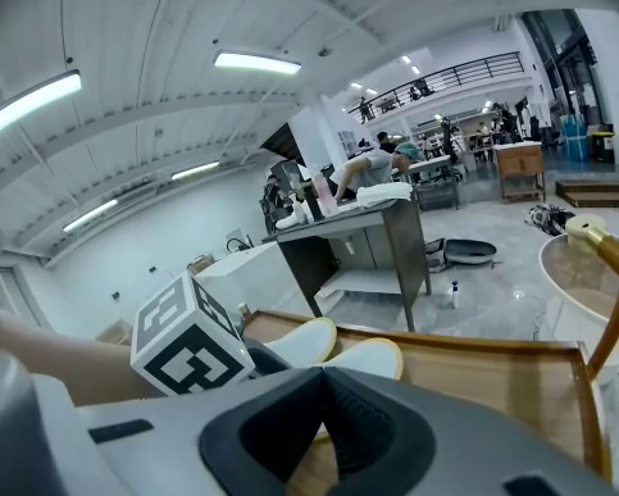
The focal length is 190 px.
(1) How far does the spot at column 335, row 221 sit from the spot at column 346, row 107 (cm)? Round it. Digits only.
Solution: 537
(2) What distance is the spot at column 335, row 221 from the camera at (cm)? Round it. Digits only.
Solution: 89
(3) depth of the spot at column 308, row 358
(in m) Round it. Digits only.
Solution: 0.28
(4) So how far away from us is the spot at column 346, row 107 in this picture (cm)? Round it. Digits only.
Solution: 469
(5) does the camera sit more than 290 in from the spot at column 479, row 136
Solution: no
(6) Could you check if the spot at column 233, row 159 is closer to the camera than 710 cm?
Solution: yes
